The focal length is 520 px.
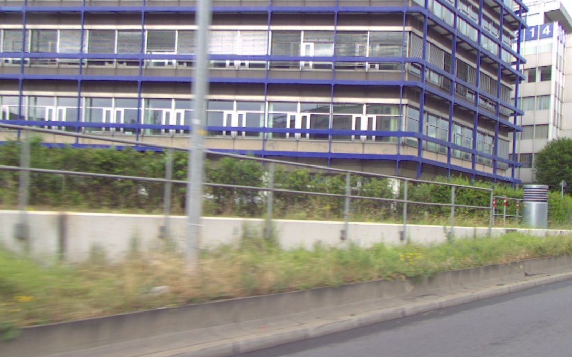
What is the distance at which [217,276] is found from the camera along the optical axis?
637 cm

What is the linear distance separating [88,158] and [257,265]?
6495 millimetres

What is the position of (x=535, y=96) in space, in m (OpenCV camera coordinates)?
(29.63, -9.34, 63.96)

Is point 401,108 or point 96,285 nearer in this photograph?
point 96,285

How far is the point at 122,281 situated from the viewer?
575 cm

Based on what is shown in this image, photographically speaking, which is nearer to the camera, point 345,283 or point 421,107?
point 345,283

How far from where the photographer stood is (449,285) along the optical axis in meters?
9.19

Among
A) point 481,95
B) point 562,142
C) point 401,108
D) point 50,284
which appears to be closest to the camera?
point 50,284

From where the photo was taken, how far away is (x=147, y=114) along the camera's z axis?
30274mm

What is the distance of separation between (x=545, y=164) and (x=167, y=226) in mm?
58678

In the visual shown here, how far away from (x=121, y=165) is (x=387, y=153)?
17.9 meters

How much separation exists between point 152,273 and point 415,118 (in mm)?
28387

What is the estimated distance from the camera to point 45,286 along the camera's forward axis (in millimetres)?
4934

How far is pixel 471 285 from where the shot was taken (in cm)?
950

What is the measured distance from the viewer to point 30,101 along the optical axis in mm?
30796

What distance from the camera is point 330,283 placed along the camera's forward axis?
7.11m

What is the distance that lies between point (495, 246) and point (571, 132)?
6195 centimetres

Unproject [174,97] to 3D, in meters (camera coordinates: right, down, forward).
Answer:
(-6.35, -4.42, 29.63)

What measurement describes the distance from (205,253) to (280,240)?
6.40 feet

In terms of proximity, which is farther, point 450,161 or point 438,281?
point 450,161

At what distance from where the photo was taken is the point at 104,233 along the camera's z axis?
697 centimetres

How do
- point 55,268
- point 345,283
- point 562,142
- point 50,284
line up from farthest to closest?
1. point 562,142
2. point 345,283
3. point 55,268
4. point 50,284

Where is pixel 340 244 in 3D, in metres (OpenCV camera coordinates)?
(1.06, 1.24, 10.14)
